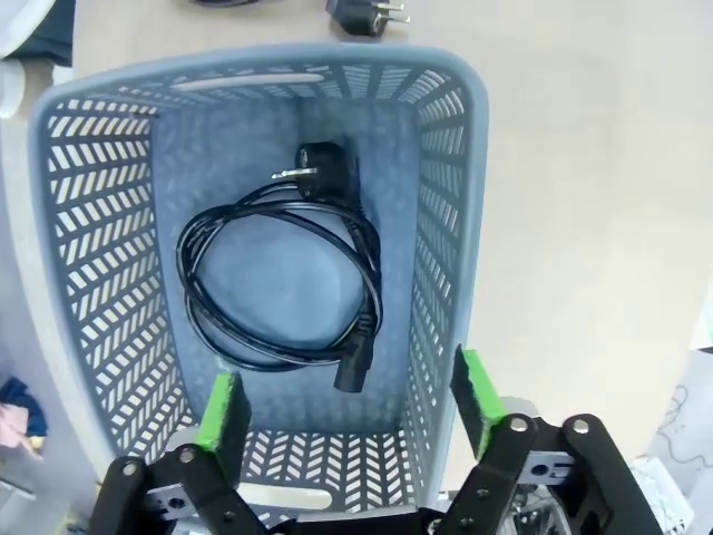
The scene depth at the spot at pixel (x=326, y=112) is 26 cm.
Seen from the camera, the spot at pixel (x=40, y=292) lies at a depth of 133 cm.
The distance from the camera to the spot at pixel (x=491, y=69) is 25 cm.
